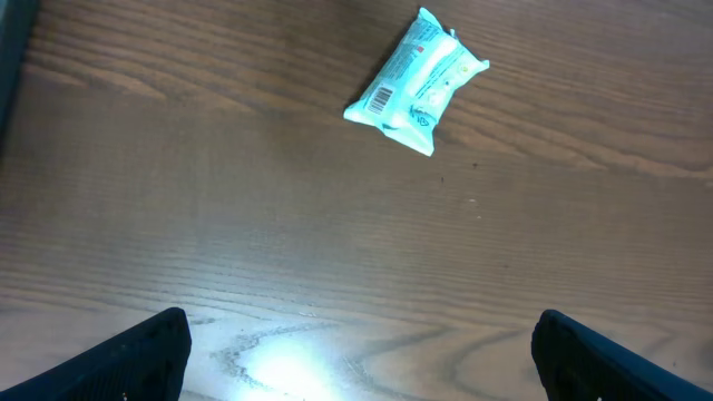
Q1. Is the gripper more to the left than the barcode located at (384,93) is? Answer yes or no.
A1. Yes

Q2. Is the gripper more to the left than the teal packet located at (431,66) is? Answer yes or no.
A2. Yes

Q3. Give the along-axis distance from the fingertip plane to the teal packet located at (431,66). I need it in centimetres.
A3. 26.8

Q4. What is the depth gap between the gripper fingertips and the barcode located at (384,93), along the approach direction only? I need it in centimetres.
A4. 24.7

